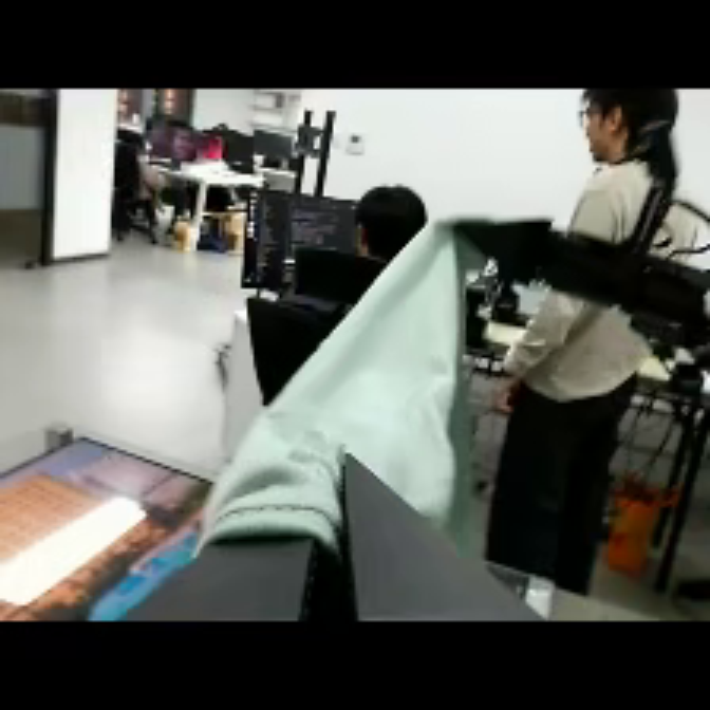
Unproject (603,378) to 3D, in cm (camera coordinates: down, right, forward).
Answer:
(2.8, 66.1, 184.3)

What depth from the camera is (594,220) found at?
1.68 m

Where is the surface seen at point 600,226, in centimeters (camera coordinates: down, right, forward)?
(-30.8, 59.1, 166.6)

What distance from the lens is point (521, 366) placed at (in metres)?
1.88

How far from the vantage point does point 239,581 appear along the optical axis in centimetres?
11.5

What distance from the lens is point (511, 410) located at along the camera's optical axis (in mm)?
1981

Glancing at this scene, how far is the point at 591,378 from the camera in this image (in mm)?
1840

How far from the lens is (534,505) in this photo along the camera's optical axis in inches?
76.76

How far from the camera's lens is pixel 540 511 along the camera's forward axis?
195.2 cm

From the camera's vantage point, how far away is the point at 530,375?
1.90 m

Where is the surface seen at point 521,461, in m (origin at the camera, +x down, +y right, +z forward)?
(0.241, 0.488, 1.950)

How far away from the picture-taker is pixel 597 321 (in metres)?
1.79

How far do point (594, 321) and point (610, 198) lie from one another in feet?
0.96
